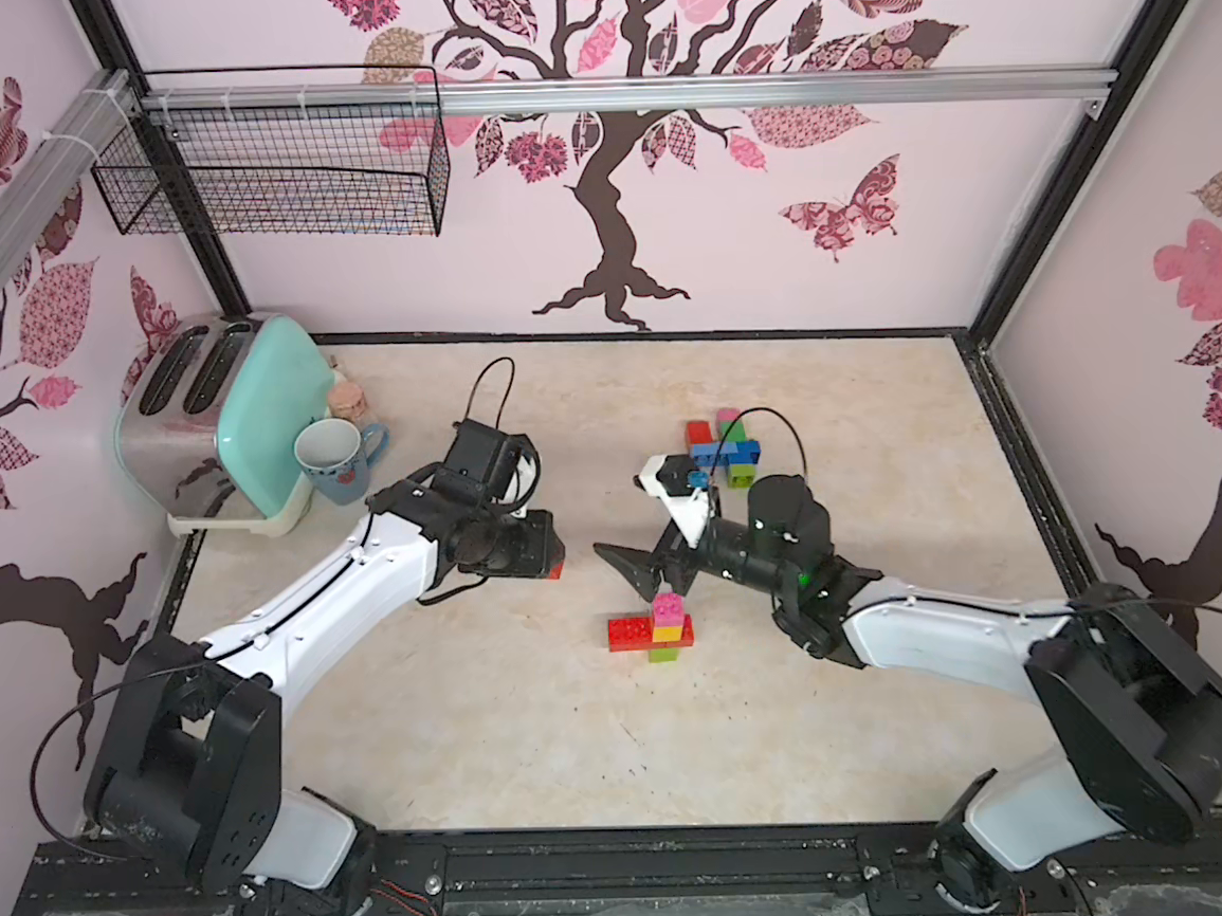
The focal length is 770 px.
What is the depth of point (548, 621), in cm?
92.8
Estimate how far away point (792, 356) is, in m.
1.213
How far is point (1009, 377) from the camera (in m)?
1.238
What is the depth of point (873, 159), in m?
1.062
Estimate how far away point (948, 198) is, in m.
1.119
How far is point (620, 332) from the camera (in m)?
1.264
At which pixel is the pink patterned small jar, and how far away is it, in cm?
(347, 400), 101.5 cm
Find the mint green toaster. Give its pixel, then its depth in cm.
(251, 384), 92.7 cm
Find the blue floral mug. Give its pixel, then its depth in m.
(333, 450), 1.005 m
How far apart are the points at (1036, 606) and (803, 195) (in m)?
0.730
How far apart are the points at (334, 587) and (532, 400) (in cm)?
65.6
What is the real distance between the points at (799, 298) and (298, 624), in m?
0.972
